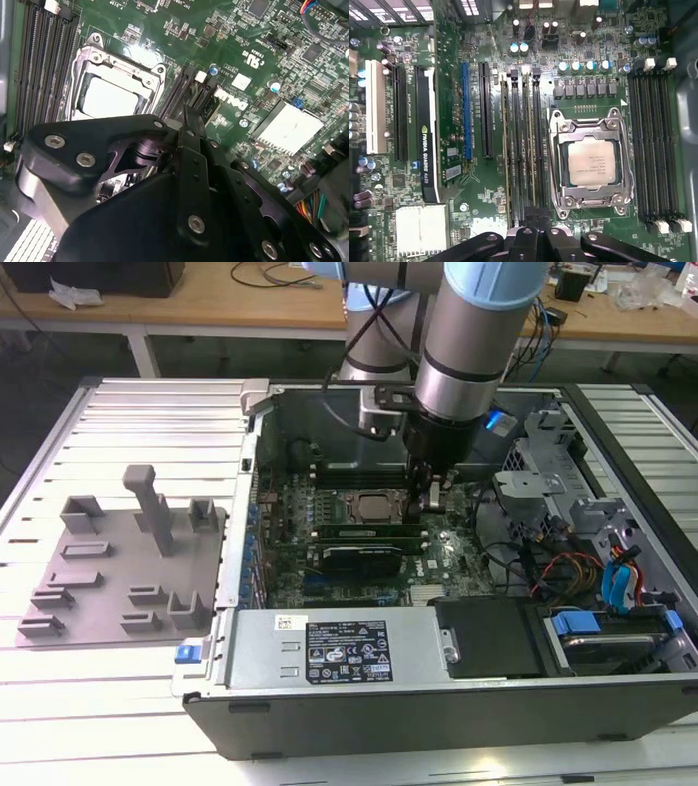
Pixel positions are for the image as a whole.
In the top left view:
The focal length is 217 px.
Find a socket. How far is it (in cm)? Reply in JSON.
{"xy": [117, 93], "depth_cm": 18.7}
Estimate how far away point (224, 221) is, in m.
0.081
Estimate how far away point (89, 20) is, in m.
0.163
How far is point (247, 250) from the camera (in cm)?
6.5
